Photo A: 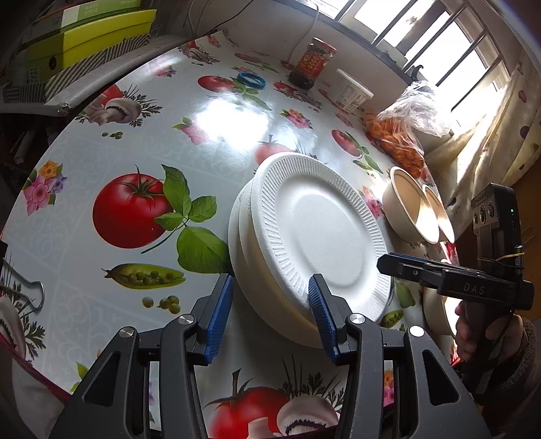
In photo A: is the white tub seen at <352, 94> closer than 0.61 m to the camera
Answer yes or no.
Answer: yes
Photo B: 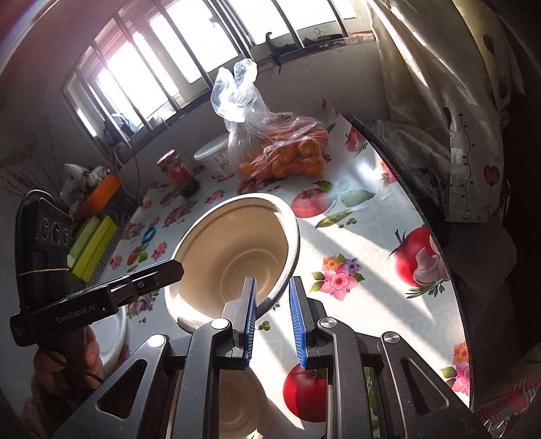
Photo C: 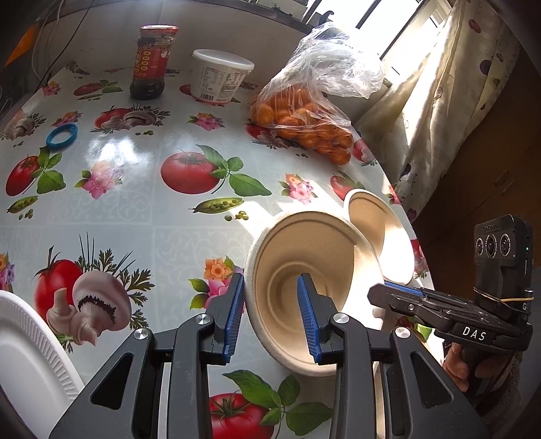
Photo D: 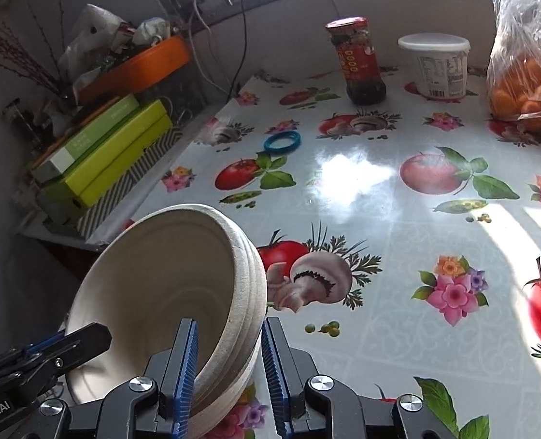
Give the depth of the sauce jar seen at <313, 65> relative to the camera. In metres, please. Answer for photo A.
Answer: 0.359 m
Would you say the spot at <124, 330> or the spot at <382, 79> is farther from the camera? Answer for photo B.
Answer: the spot at <382, 79>
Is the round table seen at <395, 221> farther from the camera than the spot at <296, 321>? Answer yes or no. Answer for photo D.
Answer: yes
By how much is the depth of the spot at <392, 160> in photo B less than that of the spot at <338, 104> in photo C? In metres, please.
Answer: 0.190 m
